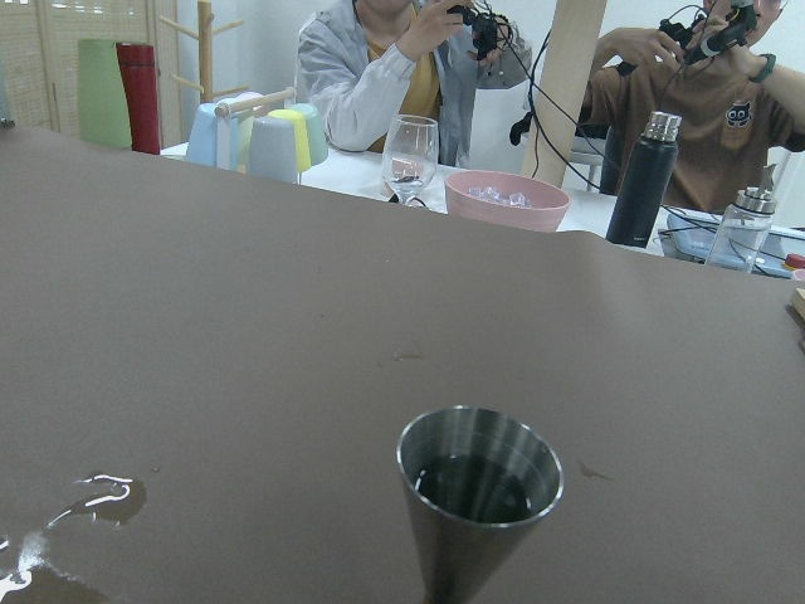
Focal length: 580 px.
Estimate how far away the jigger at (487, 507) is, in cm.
16.6
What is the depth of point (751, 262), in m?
0.797
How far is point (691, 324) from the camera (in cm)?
53.7
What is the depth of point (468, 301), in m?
0.520
